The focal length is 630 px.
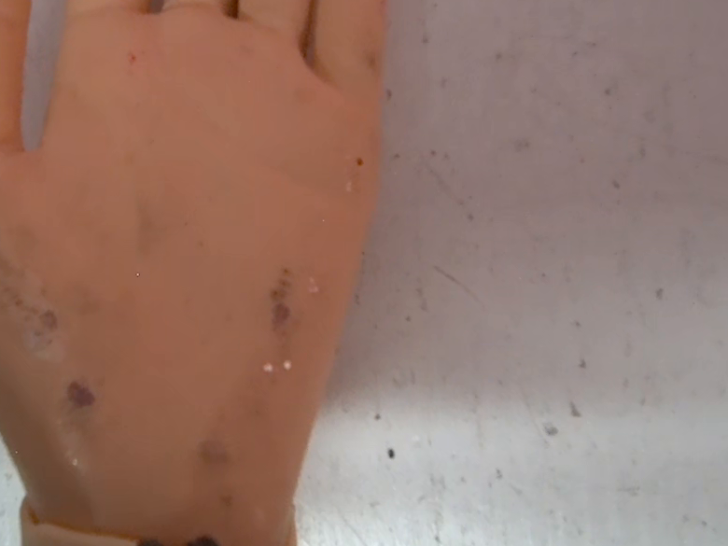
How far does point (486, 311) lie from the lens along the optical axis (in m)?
0.152

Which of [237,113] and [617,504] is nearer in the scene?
[237,113]

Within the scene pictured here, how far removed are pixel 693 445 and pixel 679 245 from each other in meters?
0.040

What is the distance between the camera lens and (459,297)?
15.1 cm

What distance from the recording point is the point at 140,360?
10.5 centimetres

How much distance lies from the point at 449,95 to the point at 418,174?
0.68 inches

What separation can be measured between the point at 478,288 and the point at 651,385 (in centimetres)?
3.9

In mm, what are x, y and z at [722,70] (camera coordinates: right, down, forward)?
(70, -40, 150)

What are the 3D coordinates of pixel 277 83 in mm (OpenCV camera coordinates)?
(-16, -33, 114)

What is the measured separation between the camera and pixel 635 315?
154mm

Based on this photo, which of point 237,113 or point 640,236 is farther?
point 640,236

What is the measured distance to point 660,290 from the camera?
0.506 feet

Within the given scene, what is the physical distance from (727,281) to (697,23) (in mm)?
50

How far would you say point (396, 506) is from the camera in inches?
6.16

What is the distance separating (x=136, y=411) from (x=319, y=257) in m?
0.041

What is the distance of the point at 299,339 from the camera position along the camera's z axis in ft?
0.377

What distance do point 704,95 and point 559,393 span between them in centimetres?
6.5

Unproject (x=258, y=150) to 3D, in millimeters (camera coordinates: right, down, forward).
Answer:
(-20, -21, 112)

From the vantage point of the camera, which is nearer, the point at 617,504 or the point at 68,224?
the point at 68,224

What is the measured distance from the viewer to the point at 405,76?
5.68 inches

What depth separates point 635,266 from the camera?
153 mm
